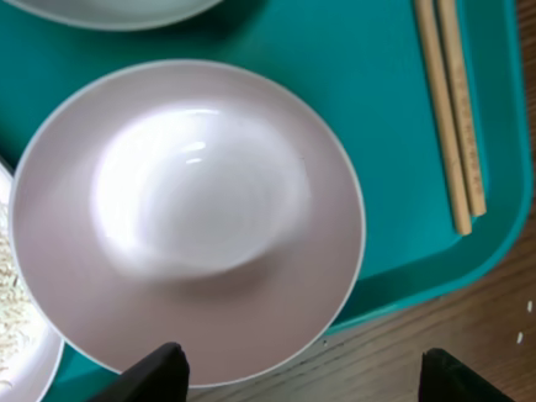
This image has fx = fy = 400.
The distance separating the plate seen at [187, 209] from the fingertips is 0.107 meters.
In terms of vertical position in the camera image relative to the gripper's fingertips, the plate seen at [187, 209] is further up.
